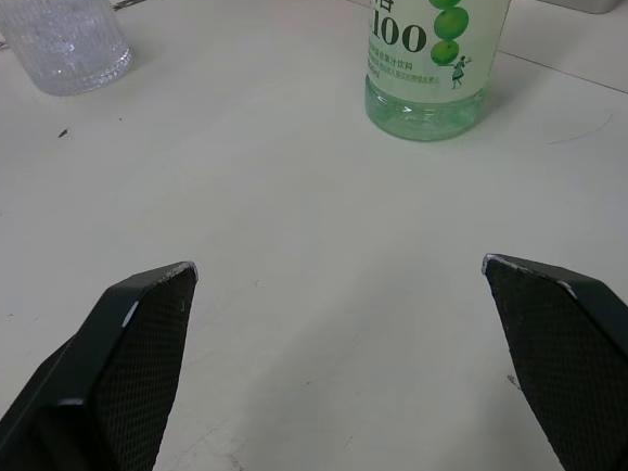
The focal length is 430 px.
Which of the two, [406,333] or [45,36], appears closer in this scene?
[406,333]

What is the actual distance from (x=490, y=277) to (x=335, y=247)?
8.3 centimetres

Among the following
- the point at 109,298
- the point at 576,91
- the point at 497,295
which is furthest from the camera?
the point at 576,91

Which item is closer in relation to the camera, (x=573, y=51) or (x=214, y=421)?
(x=214, y=421)

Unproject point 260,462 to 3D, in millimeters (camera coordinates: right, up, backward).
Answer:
(-16, -68, -126)

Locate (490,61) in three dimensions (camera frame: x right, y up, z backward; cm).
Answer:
(8.3, 8.2, -20.1)

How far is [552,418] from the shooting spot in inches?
3.04

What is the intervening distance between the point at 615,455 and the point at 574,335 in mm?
18

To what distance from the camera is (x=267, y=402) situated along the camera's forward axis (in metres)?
0.138

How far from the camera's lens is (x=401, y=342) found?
14.8 centimetres

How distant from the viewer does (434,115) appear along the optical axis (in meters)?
0.212

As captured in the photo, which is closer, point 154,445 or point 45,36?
point 154,445

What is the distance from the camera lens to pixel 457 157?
0.693 ft

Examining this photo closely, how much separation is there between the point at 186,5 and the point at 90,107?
14.1 cm

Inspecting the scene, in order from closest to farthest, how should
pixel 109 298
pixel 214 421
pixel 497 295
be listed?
1. pixel 109 298
2. pixel 497 295
3. pixel 214 421

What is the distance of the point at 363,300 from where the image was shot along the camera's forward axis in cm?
16.0

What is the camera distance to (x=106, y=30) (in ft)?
0.861

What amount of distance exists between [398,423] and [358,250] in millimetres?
70

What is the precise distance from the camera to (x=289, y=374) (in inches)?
5.65

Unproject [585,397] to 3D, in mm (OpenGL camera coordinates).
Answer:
(44, -26, -69)

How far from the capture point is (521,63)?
25.9 centimetres

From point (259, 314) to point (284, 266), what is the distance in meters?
0.023
